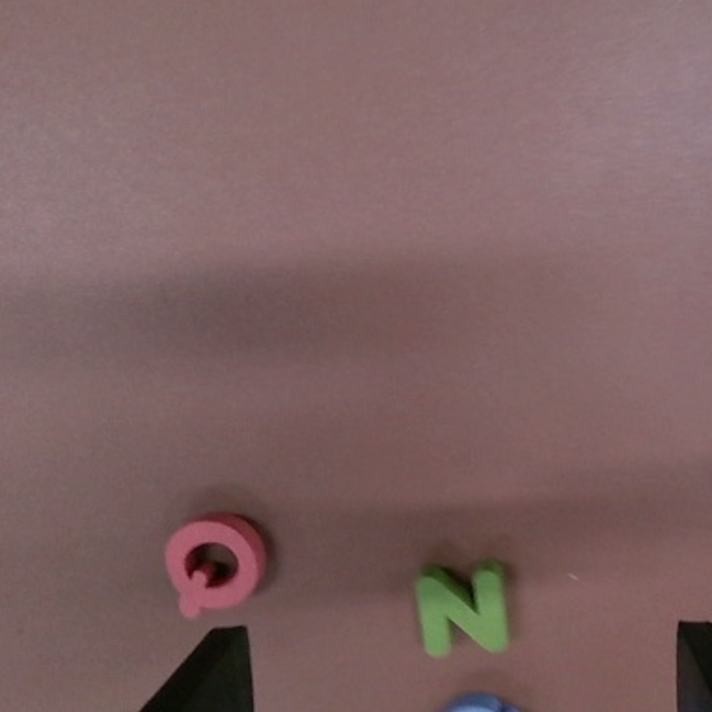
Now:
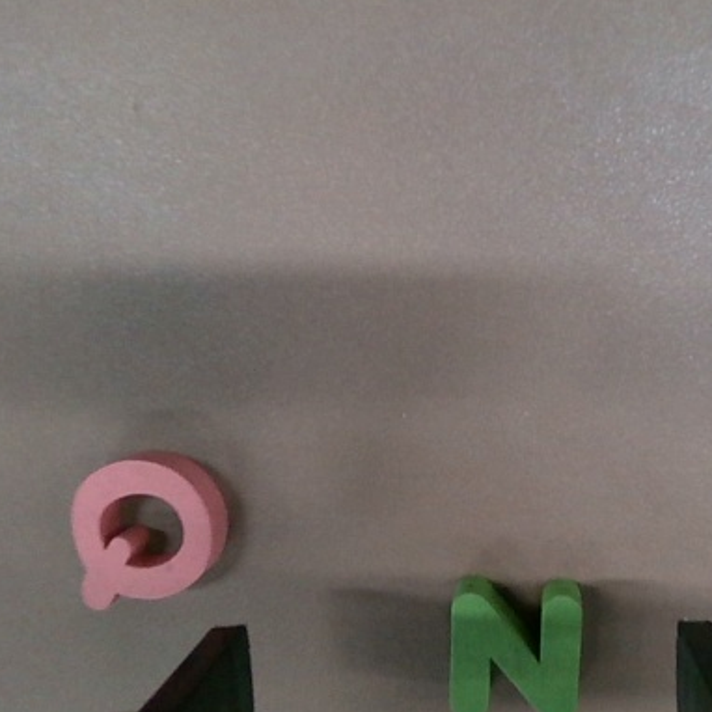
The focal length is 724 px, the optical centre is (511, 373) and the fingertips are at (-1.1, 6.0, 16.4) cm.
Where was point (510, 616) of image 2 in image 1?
[456, 588]
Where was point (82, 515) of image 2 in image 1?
[172, 559]
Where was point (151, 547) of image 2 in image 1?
[219, 573]
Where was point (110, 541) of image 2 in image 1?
[193, 573]
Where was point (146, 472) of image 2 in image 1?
[211, 528]
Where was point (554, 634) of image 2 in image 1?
[485, 597]
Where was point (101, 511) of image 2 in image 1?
[184, 556]
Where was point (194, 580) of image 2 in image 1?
[249, 593]
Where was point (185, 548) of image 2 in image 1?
[240, 573]
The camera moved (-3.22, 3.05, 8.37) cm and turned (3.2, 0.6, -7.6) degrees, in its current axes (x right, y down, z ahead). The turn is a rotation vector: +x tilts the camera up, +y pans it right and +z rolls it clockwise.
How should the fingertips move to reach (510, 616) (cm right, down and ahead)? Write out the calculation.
Match in image 1: (456, 588)
Lens distortion: small
Corrected for the turn = (456, 588) rotated by (-3.2, -0.6, 7.6) degrees = (416, 623)
Shift in x = 416 − 510 = -94 px
Pixels from centre = 416 − 511 = -95 px
Depth = (focal length × move right − pixels from centre × move ahead) / shift = (724 × (-3.22) − (-95) × 8.37) / (-94) = (-2331.28 − (-795.15)) / (-94) = -1536.13 / (-94) = 16.3 cm
Right of the camera = (x − centre x) × depth / focal length = (510 − 511) × 16.3 / 724 = 0.0 cm
Down from the camera = (y − centre y) × depth / focal length = (616 − 373) × 16.3 / 724 = 5.5 cm
Offset = (right, down, depth) − fingertips = (0.0, 5.5, 16.3) − (-1.1, 6.0, 16.4) = (1.1, -0.5, -0.1) cm
Between the fingers? yes
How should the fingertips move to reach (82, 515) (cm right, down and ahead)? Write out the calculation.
Match in image 1: (172, 559)
Lens distortion: small
Corrected for the turn = (172, 559) rotated by (-3.2, -0.6, 7.6) degrees = (133, 555)
Shift in x = 133 − 82 = 51 px
Pixels from centre = 133 − 511 = -378 px
Depth = (focal length × move right − pixels from centre × move ahead) / shift = (724 × (-3.22) − (-378) × 8.37) / 51 = (-2331.28 − (-3163.86)) / 51 = 832.58 / 51 = 16.3 cm
Right of the camera = (x − centre x) × depth / focal length = (82 − 511) × 16.3 / 724 = -9.7 cm
Down from the camera = (y − centre y) × depth / focal length = (515 − 373) × 16.3 / 724 = 3.2 cm
Offset = (right, down, depth) − fingertips = (-9.7, 3.2, 16.3) − (-1.1, 6.0, 16.4) = (-8.6, -2.8, -0.1) cm
Between the fingers? no
